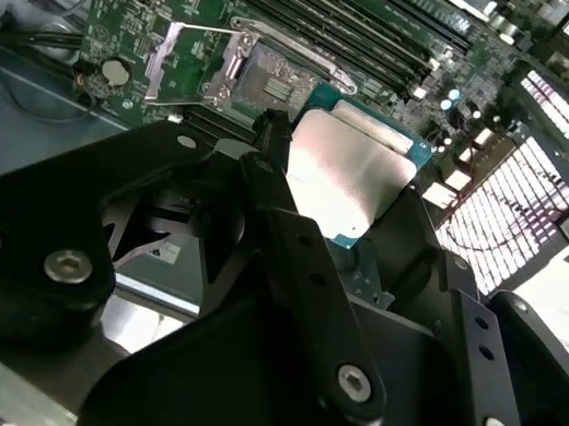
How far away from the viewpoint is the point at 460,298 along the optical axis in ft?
0.326

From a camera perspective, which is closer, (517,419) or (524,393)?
(517,419)

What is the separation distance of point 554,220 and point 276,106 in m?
0.207

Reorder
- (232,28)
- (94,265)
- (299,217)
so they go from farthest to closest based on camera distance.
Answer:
(232,28)
(299,217)
(94,265)

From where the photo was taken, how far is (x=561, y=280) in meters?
0.216

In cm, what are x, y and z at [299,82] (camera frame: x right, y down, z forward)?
(1.1, -9.8, 32.1)

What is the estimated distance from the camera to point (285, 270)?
0.260ft

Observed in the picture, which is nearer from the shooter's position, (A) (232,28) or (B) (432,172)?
(A) (232,28)

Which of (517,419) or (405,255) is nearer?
(517,419)

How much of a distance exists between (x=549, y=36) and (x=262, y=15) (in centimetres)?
19.7

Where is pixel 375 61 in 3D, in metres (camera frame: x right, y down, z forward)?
(0.066, -0.109, 0.304)

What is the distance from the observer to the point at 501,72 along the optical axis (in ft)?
0.988

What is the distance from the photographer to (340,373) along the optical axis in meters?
0.064

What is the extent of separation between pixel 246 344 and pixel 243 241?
1.20 inches

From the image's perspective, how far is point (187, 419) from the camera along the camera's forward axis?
58 mm

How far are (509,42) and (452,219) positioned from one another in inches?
5.86

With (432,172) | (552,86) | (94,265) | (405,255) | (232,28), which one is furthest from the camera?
(432,172)

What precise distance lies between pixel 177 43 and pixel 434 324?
0.944ft

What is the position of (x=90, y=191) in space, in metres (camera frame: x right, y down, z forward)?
(-0.035, -0.004, 0.080)

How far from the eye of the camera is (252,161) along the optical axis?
0.372ft

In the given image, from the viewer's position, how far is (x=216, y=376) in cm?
6.5

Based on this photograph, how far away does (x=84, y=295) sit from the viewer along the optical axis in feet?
0.205
